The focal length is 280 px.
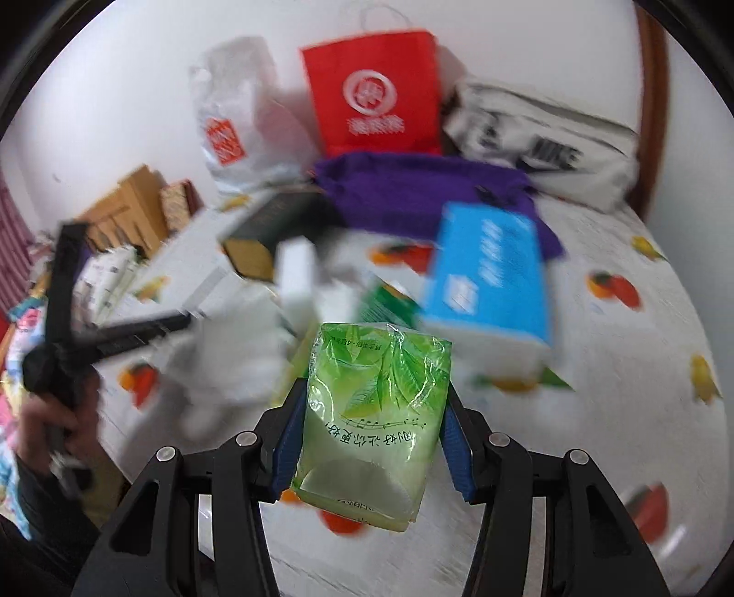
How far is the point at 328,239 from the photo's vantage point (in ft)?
1.139

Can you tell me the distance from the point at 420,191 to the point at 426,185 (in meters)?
0.023

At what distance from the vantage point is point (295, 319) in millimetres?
226

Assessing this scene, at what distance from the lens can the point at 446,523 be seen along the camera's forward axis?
13.4cm

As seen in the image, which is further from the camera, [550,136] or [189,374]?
[550,136]

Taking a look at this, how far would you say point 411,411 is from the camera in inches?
3.92

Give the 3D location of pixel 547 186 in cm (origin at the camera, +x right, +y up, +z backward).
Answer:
(28.6, 20.7, -36.7)

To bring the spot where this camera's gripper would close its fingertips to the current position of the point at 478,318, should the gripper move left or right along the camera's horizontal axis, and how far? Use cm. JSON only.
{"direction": "right", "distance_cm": 6.4}

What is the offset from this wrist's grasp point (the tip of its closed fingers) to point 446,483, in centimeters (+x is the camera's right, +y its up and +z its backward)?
(4.6, -7.3, -2.3)

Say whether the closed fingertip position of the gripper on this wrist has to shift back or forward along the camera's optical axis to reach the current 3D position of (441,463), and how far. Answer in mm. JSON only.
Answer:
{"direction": "forward", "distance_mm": 33}

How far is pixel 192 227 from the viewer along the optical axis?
0.463 metres

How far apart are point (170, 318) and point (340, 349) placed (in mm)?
194

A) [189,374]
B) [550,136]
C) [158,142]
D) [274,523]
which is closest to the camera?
[274,523]

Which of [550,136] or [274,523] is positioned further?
[550,136]

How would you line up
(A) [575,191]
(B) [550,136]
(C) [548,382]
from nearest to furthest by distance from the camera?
(C) [548,382] → (B) [550,136] → (A) [575,191]

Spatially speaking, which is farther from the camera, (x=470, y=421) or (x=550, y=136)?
(x=550, y=136)

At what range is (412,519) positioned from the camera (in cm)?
8.4

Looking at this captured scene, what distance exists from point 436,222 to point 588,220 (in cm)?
26.8

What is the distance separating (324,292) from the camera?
8.90 inches

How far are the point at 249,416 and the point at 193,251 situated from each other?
33.7 cm

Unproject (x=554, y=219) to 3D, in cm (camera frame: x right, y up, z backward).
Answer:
(26.1, 13.4, -33.0)

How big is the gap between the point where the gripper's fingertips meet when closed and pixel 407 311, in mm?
107

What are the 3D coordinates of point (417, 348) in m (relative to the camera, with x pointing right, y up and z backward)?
(0.017, -0.014, -0.109)

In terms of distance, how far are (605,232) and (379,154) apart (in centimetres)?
40.8

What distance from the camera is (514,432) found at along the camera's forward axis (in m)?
0.166

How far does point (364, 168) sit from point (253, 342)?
15.21 inches

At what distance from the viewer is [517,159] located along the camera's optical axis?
1.191 feet
